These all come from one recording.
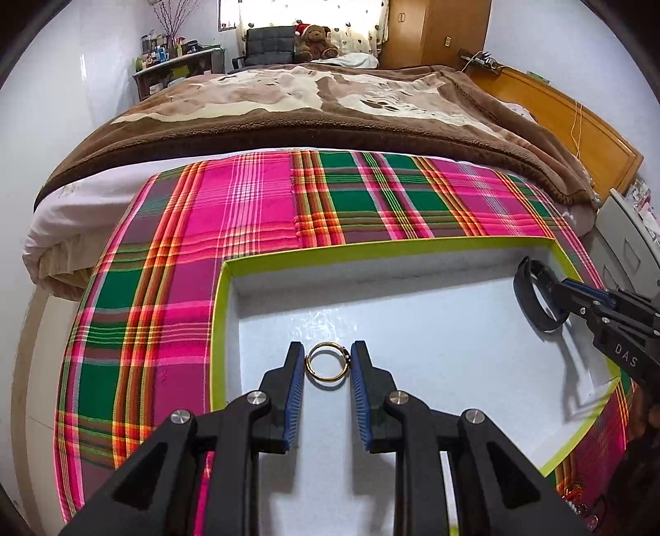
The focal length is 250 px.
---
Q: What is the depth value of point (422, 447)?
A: Around 0.055 m
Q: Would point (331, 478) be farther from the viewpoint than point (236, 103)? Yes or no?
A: No
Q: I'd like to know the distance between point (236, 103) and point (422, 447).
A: Around 0.777 m
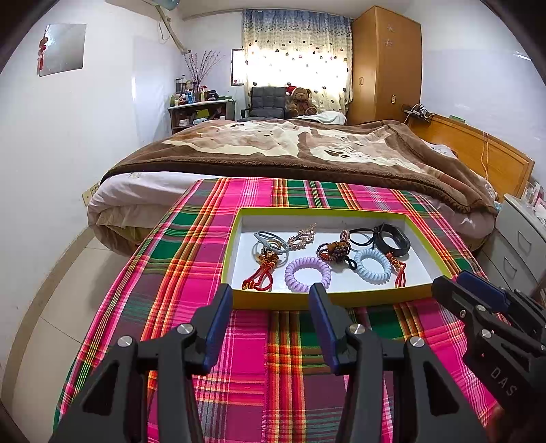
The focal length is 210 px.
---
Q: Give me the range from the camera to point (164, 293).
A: Around 0.210 m
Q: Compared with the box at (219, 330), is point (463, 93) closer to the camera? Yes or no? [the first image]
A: No
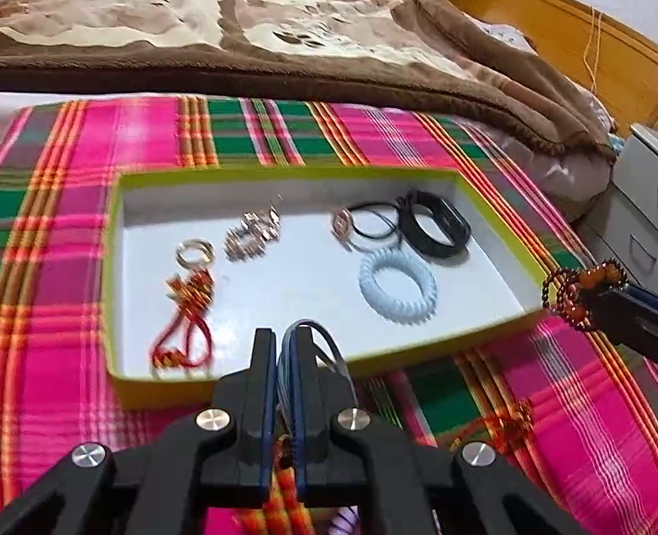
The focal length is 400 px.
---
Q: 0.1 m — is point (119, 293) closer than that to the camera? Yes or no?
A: No
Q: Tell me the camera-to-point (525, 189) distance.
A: Around 0.419 m
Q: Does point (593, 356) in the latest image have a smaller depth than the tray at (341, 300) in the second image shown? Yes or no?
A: No
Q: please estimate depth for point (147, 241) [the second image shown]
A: Around 0.276 m
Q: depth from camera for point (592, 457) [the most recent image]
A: Around 0.203 m
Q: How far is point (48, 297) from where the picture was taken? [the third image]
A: Around 0.188 m
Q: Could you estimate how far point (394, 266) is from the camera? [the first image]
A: Around 0.149 m
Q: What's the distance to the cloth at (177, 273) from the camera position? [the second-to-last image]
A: Around 0.237 m
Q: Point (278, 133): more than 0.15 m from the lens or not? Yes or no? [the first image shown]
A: Yes
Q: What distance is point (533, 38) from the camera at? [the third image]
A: Around 1.306 m
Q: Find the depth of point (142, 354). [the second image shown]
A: Around 0.062 m
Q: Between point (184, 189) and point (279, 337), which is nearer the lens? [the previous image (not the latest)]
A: Point (279, 337)
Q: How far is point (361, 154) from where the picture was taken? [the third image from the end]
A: Around 0.264 m
